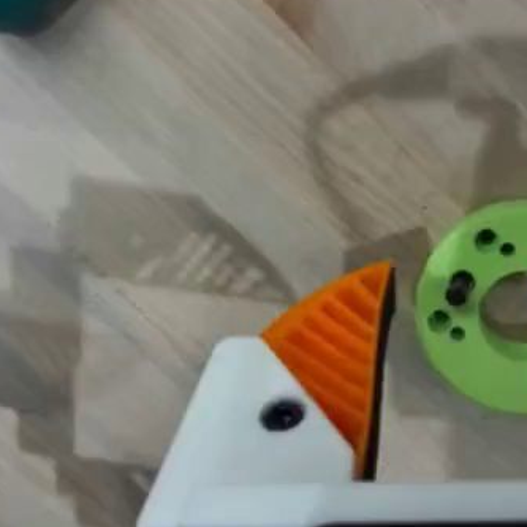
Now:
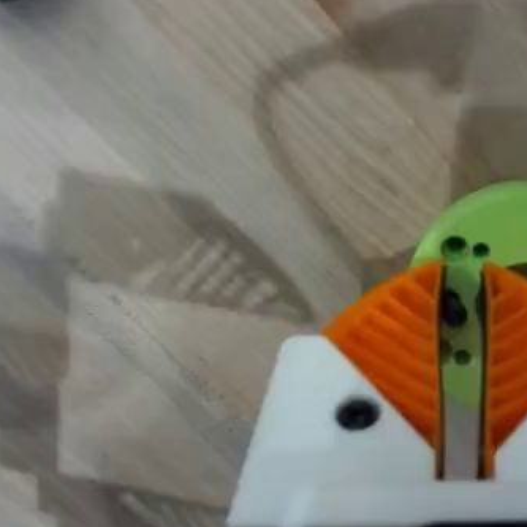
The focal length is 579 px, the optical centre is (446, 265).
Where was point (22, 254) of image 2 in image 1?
[41, 254]
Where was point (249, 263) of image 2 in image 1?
[237, 254]
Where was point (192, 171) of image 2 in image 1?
[185, 174]
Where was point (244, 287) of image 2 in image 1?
[233, 275]
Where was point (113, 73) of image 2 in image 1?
[116, 92]
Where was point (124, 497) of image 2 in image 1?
[133, 476]
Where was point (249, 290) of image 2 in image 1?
[238, 277]
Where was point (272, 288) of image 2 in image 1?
[259, 275]
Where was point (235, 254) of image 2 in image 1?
[224, 246]
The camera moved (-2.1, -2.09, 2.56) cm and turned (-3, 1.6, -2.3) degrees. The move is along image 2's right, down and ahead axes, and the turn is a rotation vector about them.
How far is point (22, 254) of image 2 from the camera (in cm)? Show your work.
Same point in image 1: (41, 254)
Lens distortion: small
With the camera's turn undone = (41, 254) rotated by (3, -1.6, 2.3) degrees = (17, 206)
Shift in y = 206 - 254 = -48 px
Pixels from centre = 206 - 265 = -59 px
Depth = (focal length * move down - pixels from centre * move ahead) / shift = (579 * (-2.09) - (-59) * 2.56) / (-48) = (-1210.11 - (-151.04)) / (-48) = -1059.07 / (-48) = 22.1 cm
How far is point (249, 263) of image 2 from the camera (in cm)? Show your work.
Same point in image 1: (237, 254)
Lens distortion: small
With the camera's turn undone = (237, 254) rotated by (3, -1.6, 2.3) degrees = (219, 215)
Shift in y = 215 - 263 = -48 px
Pixels from centre = 215 - 265 = -50 px
Depth = (focal length * move down - pixels from centre * move ahead) / shift = (579 * (-2.09) - (-50) * 2.56) / (-48) = (-1210.11 - (-128)) / (-48) = -1082.11 / (-48) = 22.5 cm
